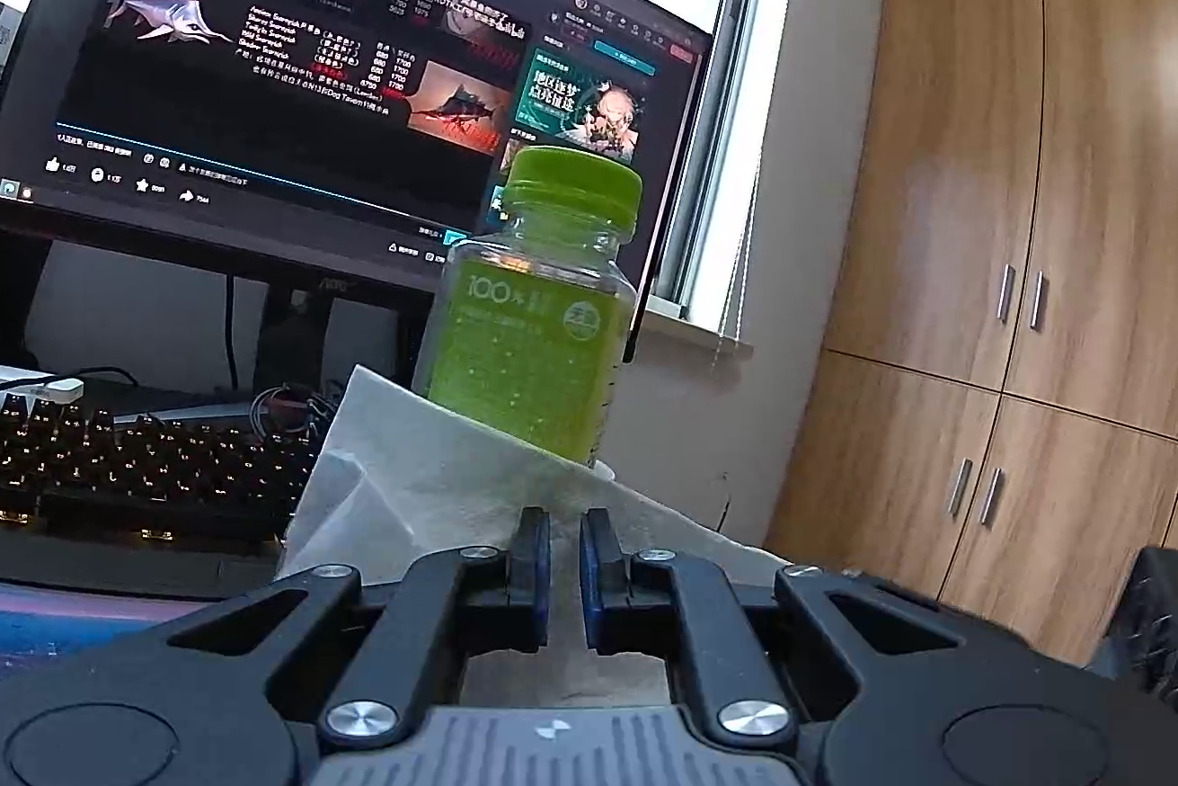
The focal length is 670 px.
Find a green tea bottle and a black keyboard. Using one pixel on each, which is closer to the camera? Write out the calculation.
Green tea bottle: at (531, 318), depth: about 16.5 cm
Black keyboard: at (41, 493), depth: about 21.2 cm
Compare the depths: 16.5 < 21.2
Closer: green tea bottle
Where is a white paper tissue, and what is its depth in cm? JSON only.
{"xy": [466, 488], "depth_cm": 13.9}
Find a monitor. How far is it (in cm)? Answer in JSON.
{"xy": [277, 58], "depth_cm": 42.4}
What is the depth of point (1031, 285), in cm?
102.5
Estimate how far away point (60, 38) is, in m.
0.317
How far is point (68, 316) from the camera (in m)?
0.460
